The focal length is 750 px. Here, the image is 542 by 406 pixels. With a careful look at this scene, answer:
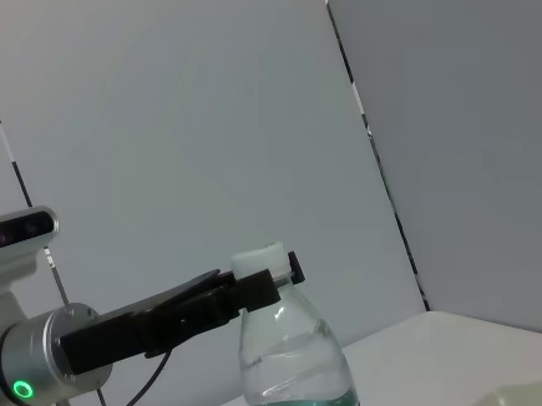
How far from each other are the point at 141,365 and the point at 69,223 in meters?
0.182

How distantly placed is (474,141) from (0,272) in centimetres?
48.2

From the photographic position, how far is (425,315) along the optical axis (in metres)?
0.933

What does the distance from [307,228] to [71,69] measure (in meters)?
0.330

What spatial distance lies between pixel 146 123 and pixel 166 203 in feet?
0.308

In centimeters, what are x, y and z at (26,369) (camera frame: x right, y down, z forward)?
(-14.6, 10.0, 45.3)

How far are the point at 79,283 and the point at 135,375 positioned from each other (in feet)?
0.405

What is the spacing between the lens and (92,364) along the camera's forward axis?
44.6 centimetres

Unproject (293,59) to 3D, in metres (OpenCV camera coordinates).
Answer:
(0.027, -0.174, 0.908)

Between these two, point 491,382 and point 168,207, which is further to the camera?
point 168,207

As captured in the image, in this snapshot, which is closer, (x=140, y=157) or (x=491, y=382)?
(x=491, y=382)

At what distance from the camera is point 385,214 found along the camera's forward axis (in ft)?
3.093

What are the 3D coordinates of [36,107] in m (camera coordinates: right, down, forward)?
(-0.257, -0.105, 0.822)

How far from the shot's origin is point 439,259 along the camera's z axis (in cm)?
89.8

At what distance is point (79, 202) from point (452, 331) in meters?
0.439

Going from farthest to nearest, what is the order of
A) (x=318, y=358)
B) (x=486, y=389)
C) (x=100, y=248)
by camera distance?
(x=100, y=248) → (x=486, y=389) → (x=318, y=358)

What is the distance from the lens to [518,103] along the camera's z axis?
0.689m

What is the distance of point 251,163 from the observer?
89.3 centimetres

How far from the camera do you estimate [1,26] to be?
2.664 ft

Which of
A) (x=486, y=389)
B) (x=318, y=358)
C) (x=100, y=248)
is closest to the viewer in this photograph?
(x=318, y=358)

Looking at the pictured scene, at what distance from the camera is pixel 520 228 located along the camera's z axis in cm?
74.6

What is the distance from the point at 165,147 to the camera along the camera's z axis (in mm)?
862
